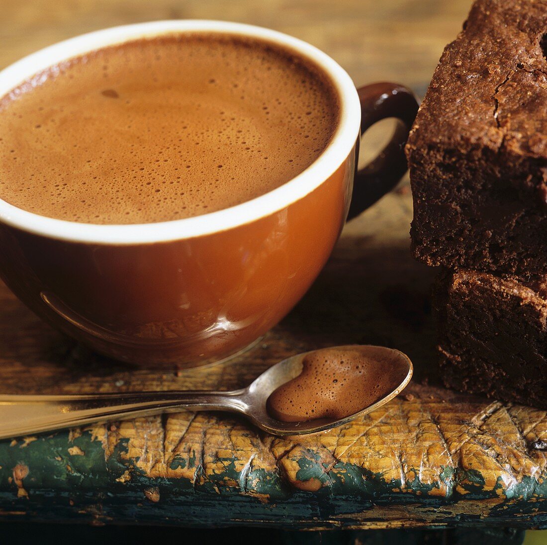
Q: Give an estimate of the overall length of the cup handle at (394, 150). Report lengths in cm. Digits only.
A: 4.1
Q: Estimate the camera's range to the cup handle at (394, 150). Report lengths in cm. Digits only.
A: 30.7
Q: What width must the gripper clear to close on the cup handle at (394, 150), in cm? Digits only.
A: 1.3
